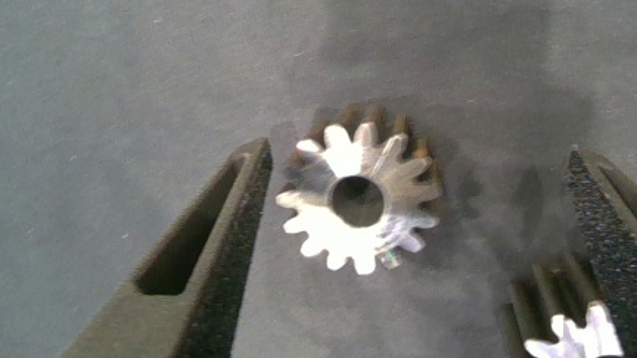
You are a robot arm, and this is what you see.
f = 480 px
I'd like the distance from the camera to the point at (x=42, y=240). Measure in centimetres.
18.3 cm
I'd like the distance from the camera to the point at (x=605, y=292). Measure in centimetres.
9.4 cm
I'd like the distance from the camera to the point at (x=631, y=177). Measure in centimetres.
13.3 cm
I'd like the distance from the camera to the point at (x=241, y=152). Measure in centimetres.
11.9 cm
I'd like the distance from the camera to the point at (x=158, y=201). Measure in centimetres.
16.7 cm
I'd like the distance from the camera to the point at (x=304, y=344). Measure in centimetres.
17.6 cm
